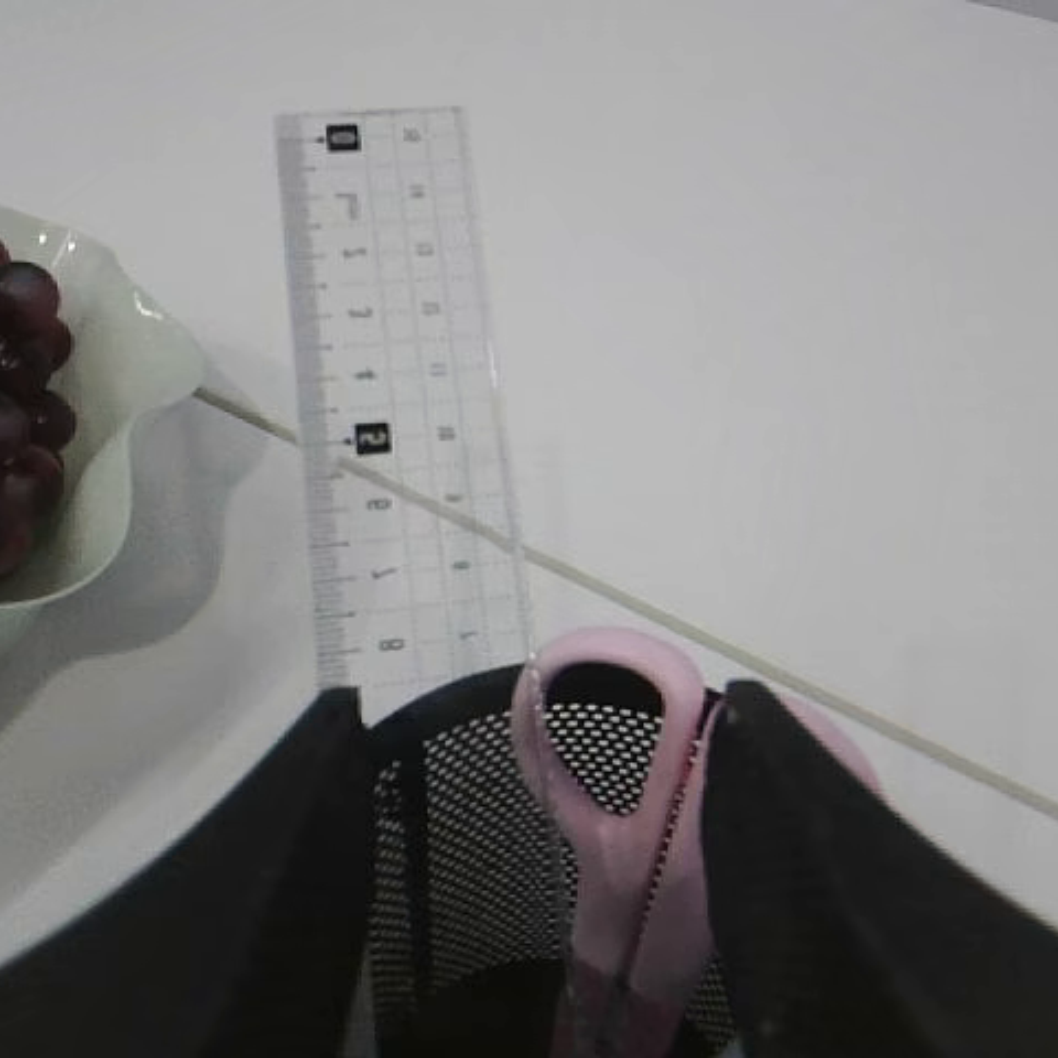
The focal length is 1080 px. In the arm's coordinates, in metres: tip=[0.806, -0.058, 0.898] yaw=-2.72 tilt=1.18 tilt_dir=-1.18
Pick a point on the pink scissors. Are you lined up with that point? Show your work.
Pink scissors: at (609, 884)
Where the gripper would land, going straight down: (488, 1012)
Offset right in the image: about 0.014 m
Offset up in the image: about 0.000 m
Image right, in the arm's axes = (cos(yaw), sin(yaw)) = (cos(-2.72), sin(-2.72)) = (-0.912, -0.409)
Image up, in the arm's axes = (-sin(yaw), cos(yaw)) = (0.409, -0.912)
Move = offset right * image right + offset up * image up = 0.014 * (-0.912, -0.409) + 0.000 * (0.409, -0.912) = (-0.013, -0.006) m
New position = tip + move = (0.806, -0.058) + (-0.013, -0.006) = (0.793, -0.064) m
Length of the move = sqrt((-0.013)^2 + (-0.006)^2) = 0.014 m
Lined up (within 0.02 m)? 0.014 < 0.02, so yes
